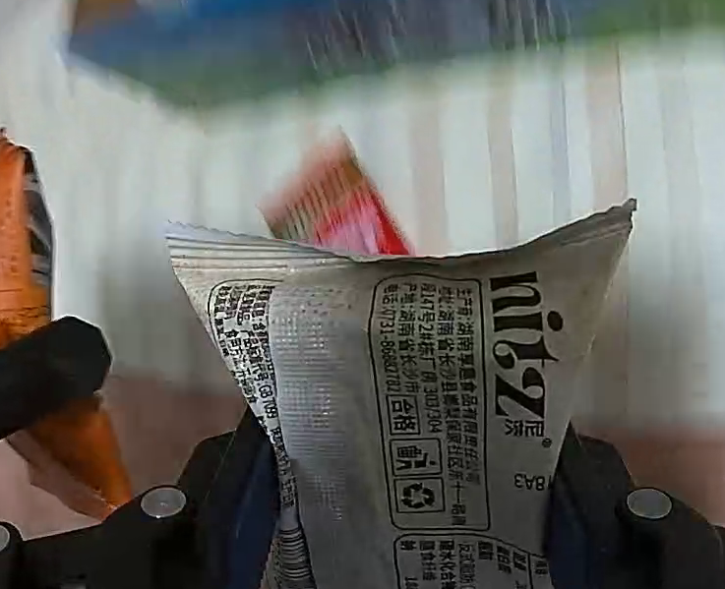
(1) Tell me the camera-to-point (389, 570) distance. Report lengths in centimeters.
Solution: About 10.5 cm
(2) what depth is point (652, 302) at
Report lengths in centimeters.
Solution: About 20.8 cm
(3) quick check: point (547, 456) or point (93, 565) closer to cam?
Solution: Point (93, 565)
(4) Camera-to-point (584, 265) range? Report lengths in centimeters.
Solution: About 8.9 cm
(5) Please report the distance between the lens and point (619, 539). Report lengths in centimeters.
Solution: About 7.7 cm
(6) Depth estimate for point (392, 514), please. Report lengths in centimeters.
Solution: About 10.2 cm
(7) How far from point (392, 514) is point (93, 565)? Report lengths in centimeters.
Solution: About 5.1 cm
